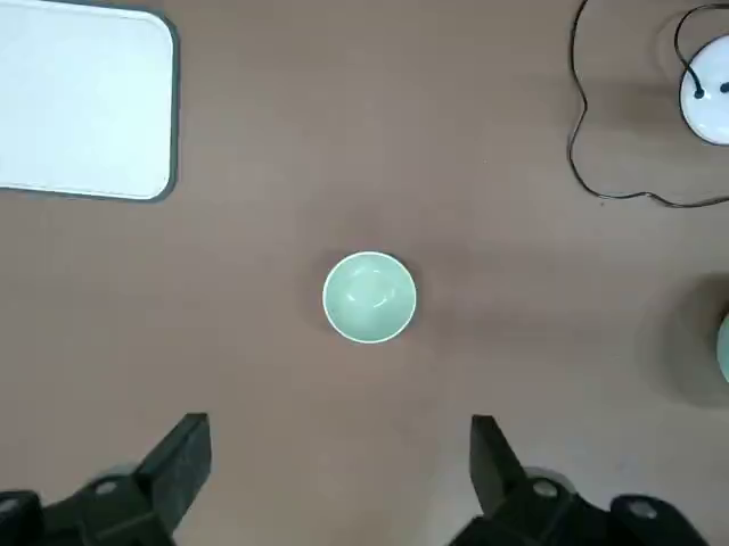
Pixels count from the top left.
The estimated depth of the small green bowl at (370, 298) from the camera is 608 mm.
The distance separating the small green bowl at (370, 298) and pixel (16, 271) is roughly 502 mm.
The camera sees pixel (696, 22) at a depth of 564 mm.
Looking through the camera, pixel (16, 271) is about 619 mm away.
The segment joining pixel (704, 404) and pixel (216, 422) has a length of 716 mm.
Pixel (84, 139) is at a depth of 587 mm.
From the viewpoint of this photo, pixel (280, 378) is 640 mm away.
